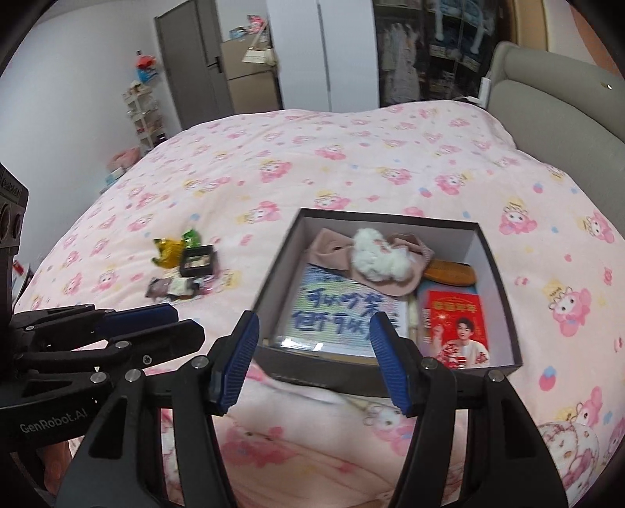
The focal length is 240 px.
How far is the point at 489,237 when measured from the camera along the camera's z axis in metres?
0.367

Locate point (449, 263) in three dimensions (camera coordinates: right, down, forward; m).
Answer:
(0.223, 0.014, 0.341)

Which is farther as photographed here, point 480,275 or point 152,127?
point 152,127

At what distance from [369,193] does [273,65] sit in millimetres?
1712

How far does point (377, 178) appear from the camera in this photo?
576 mm

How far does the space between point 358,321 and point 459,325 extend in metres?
0.141

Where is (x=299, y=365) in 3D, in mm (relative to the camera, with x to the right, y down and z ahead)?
(-11, 115, 230)

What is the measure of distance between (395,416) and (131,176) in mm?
1315

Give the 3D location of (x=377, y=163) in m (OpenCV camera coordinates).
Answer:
(0.188, -0.259, 0.625)

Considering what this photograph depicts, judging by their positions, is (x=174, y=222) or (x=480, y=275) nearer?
(x=480, y=275)

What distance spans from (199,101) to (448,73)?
8.590 ft

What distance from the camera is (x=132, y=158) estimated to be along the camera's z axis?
1.660 m

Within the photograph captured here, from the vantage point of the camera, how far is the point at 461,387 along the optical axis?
0.063 m

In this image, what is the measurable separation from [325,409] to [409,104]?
1195 mm

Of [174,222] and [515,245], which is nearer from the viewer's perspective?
[515,245]

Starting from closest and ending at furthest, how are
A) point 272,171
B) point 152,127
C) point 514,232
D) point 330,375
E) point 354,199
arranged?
point 330,375
point 514,232
point 354,199
point 272,171
point 152,127

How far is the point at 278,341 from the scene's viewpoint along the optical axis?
29.4 centimetres

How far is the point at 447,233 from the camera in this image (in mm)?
338

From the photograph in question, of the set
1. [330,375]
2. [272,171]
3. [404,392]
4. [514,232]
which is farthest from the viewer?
[272,171]

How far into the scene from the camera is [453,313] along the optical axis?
28.2cm

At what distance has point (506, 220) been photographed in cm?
35.4

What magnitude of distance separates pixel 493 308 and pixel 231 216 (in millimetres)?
550

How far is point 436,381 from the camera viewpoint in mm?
65
